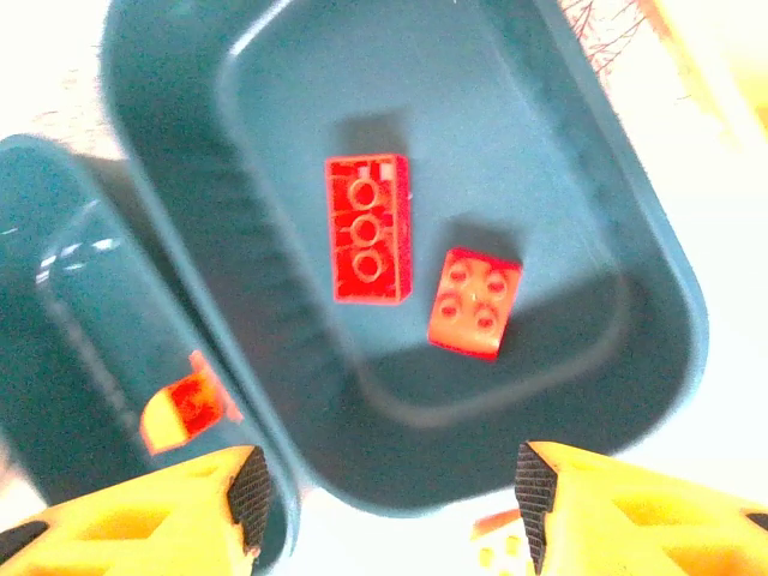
(1) Teleop here, how wide is the red lego at (369, 197) so I can set the jaws? Report lengths in cm. Roughly is fine. Tell me briefly.
Solution: Maybe 4 centimeters.
(2) From this vantage point, how far off is the red lego at (369, 197)? Report lengths in cm. Roughly is fine. Tell me briefly.
Solution: Close to 21 centimeters.
(3) how long the red lego at (369, 197) is? Report lengths in cm. Roughly is fine. Answer in a sentence.
Solution: I make the red lego at (369, 197) about 7 centimeters.
